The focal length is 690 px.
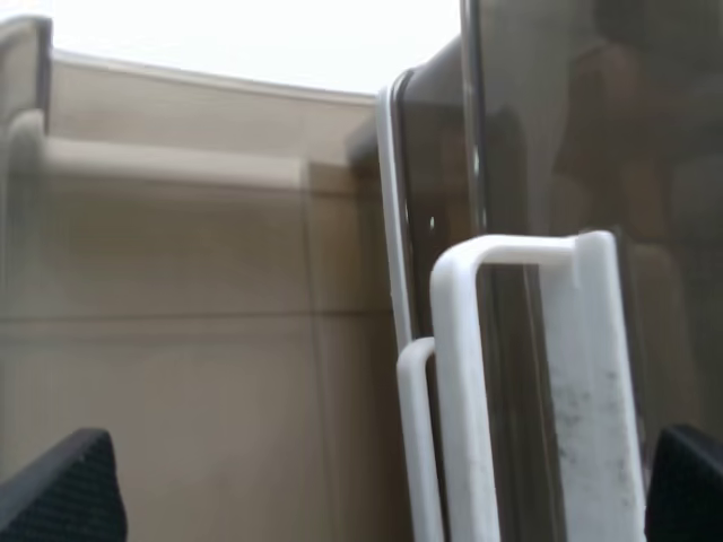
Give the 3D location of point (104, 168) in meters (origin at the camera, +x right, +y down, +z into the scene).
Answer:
(-0.121, -0.048, 0.323)

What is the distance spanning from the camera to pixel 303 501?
0.35 metres

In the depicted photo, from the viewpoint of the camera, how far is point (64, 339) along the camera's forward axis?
1.013ft

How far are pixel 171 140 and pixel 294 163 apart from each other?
0.06 meters

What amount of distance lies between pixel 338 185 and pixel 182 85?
0.10 m

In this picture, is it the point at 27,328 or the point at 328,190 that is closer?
the point at 27,328

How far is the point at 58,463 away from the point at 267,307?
25.4 cm

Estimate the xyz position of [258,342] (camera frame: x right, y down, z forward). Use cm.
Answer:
(-5.3, 3.5, 34.6)

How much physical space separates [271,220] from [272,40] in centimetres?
9.2

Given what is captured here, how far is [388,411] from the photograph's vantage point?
1.221ft

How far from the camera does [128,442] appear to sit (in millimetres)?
316

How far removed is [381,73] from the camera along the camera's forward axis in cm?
37.6

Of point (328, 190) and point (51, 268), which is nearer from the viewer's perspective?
point (51, 268)

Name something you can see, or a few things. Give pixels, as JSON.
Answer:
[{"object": "large white handle", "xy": [531, 374]}]

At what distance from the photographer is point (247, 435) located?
13.37 inches

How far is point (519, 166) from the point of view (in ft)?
0.77

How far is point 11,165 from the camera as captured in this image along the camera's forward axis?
0.30m
